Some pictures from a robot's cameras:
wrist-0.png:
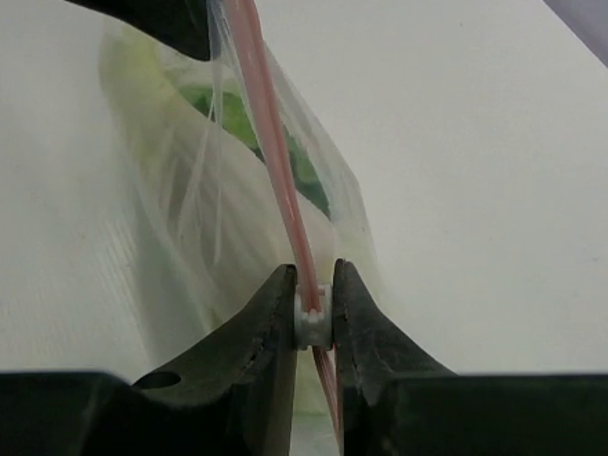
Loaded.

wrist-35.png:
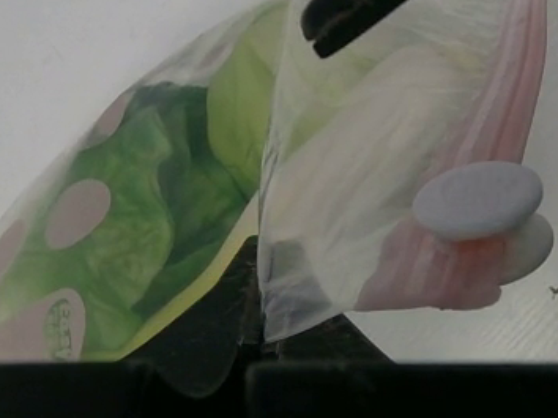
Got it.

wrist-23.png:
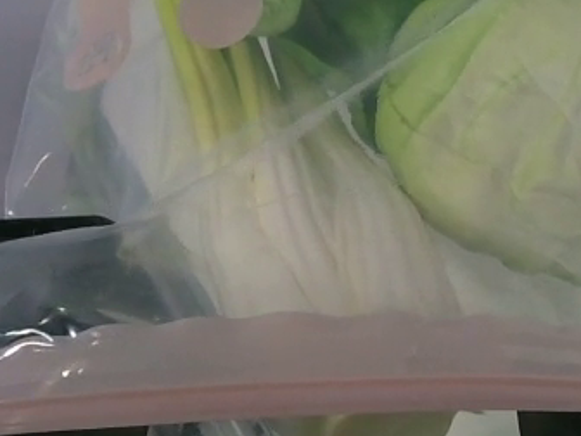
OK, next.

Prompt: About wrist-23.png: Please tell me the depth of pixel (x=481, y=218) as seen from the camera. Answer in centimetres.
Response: approximately 17.3 cm

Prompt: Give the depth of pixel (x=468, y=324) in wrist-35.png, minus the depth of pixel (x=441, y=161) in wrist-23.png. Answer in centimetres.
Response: 13.7 cm

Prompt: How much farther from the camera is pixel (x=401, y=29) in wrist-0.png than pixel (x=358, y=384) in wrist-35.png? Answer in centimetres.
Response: 49.8 cm

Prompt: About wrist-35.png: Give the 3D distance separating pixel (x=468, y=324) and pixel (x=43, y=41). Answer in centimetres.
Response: approximately 28.4 cm

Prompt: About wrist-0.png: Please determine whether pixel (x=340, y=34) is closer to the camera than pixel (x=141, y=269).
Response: no

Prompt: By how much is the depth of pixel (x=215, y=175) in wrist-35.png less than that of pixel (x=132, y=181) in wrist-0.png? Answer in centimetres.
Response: 23.1 cm

